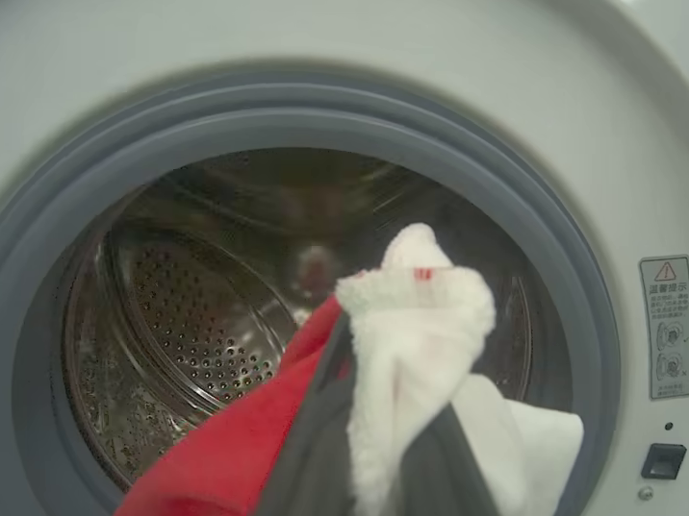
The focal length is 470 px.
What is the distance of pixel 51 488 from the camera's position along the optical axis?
0.838 ft

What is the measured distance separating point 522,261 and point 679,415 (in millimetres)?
120

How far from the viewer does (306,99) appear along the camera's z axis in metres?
0.20

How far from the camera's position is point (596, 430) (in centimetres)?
23.7

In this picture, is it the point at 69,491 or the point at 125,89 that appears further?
the point at 69,491

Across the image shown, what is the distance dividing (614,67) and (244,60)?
15.6 cm

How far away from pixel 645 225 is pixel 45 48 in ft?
0.90

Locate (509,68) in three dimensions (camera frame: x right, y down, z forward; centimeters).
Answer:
(7.1, -8.1, 20.0)

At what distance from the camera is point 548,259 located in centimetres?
21.8

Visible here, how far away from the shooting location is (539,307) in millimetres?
253

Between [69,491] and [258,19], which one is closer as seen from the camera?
[258,19]

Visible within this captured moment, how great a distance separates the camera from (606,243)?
21.8cm

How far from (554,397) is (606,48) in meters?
0.18

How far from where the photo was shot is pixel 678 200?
0.695 feet

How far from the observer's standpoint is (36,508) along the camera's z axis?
251mm

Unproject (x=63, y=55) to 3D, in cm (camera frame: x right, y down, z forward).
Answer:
(-11.3, -8.2, 19.8)

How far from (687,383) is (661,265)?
7.1 cm

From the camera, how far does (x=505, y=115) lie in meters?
0.20

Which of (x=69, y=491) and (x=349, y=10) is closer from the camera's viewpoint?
(x=349, y=10)

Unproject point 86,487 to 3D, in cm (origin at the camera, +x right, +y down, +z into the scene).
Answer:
(-15.2, 13.6, 27.8)

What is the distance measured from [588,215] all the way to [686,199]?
48mm
